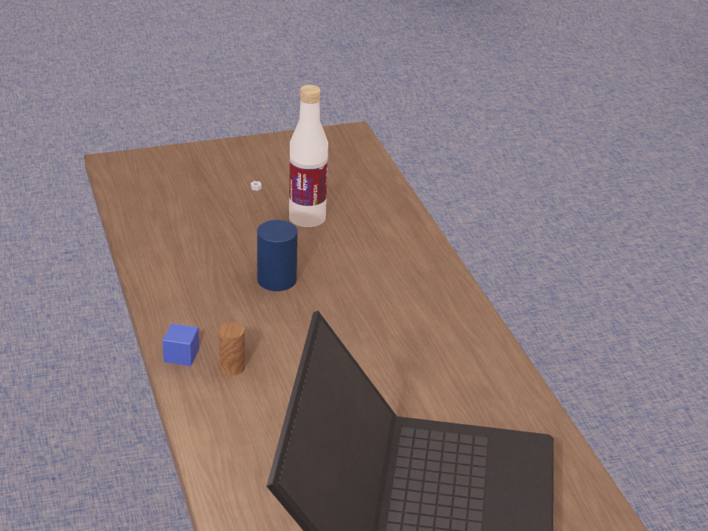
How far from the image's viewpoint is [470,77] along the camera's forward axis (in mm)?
4144

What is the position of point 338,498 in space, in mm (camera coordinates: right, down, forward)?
(-18, 264, 1445)

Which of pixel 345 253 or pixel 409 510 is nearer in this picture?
pixel 409 510

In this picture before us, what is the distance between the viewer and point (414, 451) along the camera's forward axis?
5.287ft

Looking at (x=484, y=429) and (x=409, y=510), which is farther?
(x=484, y=429)

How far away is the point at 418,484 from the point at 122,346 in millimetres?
1492

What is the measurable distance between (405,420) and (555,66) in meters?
2.788

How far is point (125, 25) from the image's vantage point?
436.9cm

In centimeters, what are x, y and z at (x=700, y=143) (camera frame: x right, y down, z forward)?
(104.2, -36.7, 383.9)

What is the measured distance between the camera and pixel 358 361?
5.832ft

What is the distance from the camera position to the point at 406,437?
5.360ft

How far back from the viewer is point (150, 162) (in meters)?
2.203

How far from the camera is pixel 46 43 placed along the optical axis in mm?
4224

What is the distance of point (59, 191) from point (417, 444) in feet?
6.853

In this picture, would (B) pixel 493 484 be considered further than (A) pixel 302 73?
No

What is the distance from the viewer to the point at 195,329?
5.766 ft

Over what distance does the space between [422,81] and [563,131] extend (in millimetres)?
516
